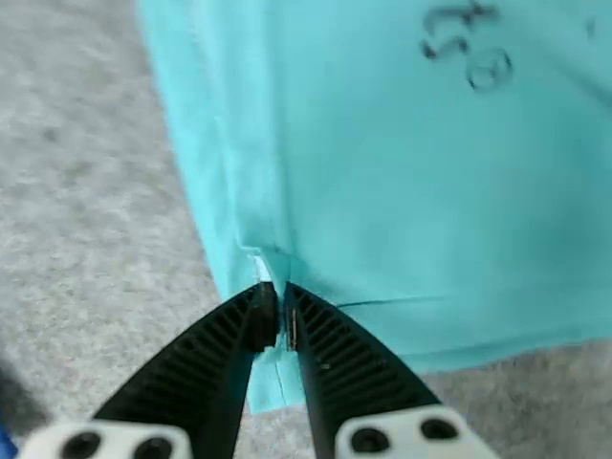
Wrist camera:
Pixel 207,55 appears at a camera distance of 128 mm.
The camera is separated from pixel 539,202 by 144 mm.
Seen from the camera, pixel 601,408 lies at a depth of 169 mm.
Looking at pixel 510,189 and pixel 174,377, the camera sits closer to pixel 174,377.
Measured from the camera, pixel 568,188 is 143 mm away.
